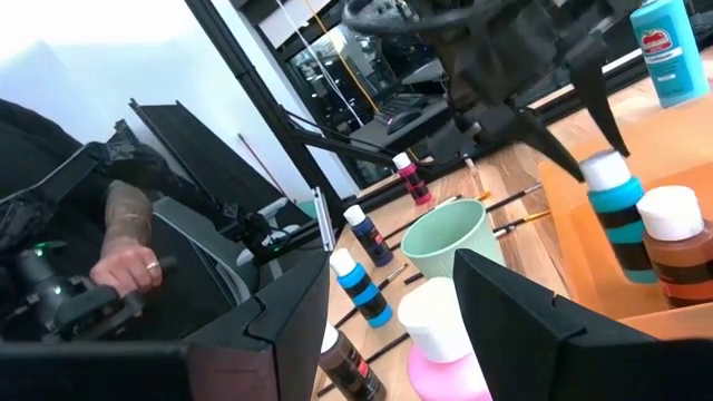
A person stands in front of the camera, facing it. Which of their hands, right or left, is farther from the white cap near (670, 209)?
right
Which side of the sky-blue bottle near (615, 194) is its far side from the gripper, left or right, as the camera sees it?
right
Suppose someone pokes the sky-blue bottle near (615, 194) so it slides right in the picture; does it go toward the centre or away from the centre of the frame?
away from the centre
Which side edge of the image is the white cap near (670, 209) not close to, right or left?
left
